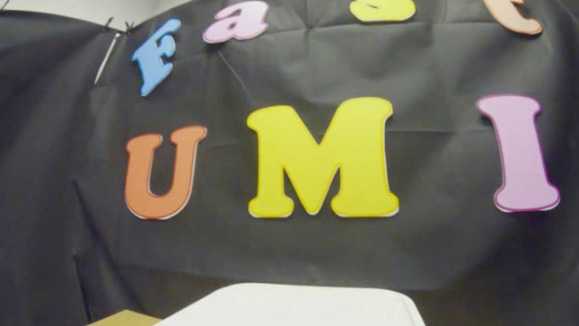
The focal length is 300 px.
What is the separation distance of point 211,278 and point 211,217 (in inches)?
7.18

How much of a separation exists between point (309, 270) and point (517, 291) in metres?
0.51

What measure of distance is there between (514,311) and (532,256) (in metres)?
0.16

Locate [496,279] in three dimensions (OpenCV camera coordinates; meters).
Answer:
(0.456, 0.258, 0.450)

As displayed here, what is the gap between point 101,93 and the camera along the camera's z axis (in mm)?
925

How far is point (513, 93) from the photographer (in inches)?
19.79

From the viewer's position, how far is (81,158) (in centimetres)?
84.4

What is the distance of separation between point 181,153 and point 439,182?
2.175 feet

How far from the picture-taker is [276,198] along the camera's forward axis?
2.165 feet

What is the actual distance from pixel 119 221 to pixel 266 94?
2.027 ft

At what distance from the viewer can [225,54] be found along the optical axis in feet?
2.69

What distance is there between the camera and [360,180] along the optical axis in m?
0.61

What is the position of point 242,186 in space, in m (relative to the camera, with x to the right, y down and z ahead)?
(-0.115, 0.063, 0.697)

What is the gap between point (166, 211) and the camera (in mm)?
745

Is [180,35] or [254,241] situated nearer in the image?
[254,241]

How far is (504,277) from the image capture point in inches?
17.49

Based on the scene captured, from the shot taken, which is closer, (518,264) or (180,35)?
(518,264)

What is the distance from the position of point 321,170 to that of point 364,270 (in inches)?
10.58

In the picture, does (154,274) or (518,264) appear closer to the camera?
(518,264)

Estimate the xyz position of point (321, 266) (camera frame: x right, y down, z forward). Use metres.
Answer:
(0.073, 0.258, 0.595)

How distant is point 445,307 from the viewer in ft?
1.57

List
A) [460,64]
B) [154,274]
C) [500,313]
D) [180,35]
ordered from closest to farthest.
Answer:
[500,313] → [460,64] → [154,274] → [180,35]

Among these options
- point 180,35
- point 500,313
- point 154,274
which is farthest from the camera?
point 180,35
